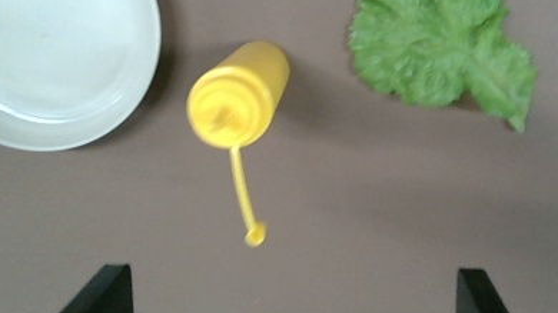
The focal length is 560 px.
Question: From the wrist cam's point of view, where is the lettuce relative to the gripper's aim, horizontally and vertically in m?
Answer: 0.10 to the right, then 0.06 up

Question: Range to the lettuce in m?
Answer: 0.43

